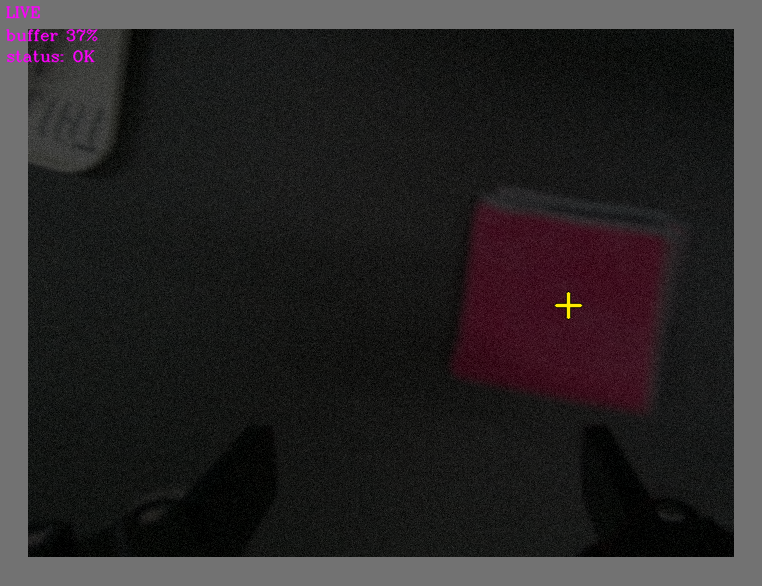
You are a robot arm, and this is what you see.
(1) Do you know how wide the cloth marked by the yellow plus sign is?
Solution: Approximately 127 mm.
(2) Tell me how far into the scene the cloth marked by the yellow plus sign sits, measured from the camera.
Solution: Approximately 311 mm.
